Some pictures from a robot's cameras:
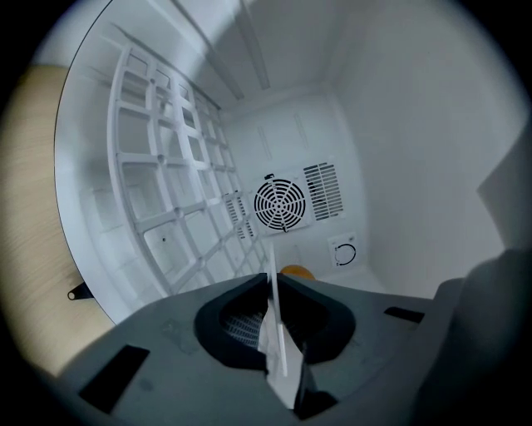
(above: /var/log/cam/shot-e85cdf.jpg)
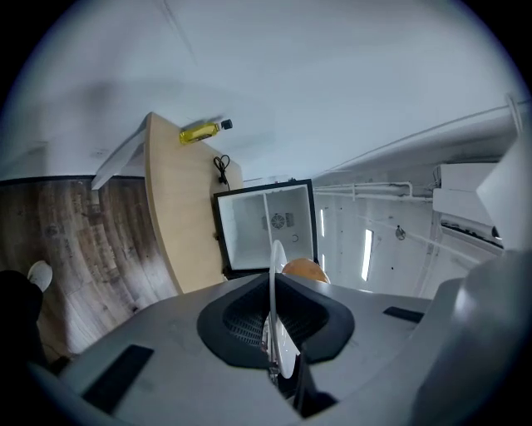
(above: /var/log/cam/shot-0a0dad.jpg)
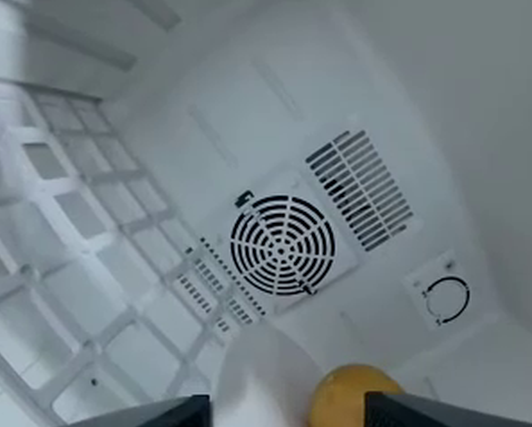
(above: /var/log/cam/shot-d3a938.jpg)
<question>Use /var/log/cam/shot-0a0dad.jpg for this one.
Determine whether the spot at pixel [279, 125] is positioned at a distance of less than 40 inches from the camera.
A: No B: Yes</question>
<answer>B</answer>
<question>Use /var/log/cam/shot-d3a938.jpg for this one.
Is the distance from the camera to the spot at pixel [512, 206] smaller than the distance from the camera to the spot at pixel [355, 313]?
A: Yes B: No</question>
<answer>A</answer>
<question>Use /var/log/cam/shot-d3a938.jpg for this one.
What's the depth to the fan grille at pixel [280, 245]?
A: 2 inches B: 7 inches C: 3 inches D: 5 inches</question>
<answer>B</answer>
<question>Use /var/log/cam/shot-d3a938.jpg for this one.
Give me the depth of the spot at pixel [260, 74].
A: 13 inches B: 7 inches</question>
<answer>B</answer>
